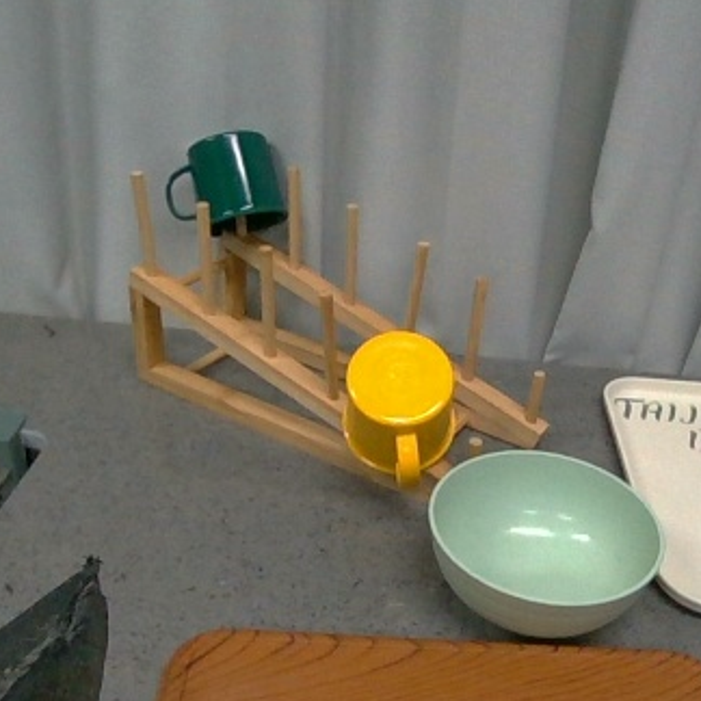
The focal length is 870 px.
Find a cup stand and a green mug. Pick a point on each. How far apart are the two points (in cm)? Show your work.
Cup stand: pixel (215, 314), depth ≈ 65.5 cm
Green mug: pixel (230, 163), depth ≈ 67.5 cm
Difference in the image plane ≈ 12.2 cm
Depth difference = 67.5 - 65.5 = 2.0 cm
Straight-line distance = sqrt(difference in the image plane^2 + depth difference^2) = sqrt(12.2^2 + 2.0^2) = 12.4 cm
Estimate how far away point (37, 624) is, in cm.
8.6
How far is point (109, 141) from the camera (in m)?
0.708
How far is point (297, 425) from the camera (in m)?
0.652
